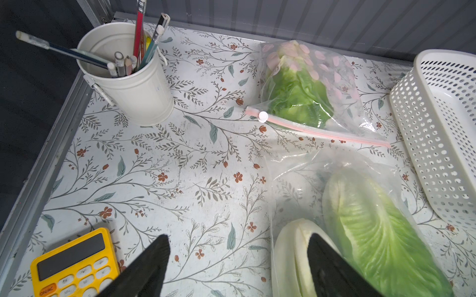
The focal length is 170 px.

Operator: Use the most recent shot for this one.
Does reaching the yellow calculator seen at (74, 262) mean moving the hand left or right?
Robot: left
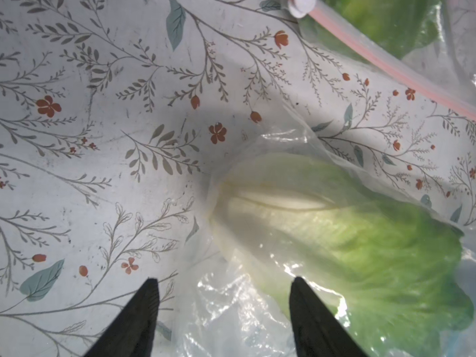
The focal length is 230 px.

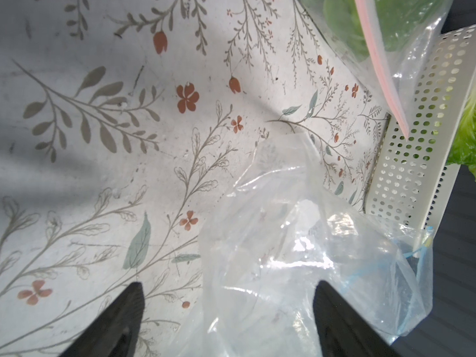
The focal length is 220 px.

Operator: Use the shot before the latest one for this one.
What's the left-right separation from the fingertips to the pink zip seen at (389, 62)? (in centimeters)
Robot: right: 12.9
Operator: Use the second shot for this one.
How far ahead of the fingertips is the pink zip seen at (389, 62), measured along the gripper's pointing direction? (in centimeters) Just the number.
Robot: 12.5
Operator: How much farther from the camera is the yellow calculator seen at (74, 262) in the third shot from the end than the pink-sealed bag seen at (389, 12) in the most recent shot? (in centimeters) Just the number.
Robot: 7.2
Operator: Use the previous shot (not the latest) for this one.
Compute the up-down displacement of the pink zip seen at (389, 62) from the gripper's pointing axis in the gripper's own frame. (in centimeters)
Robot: up: 7.4
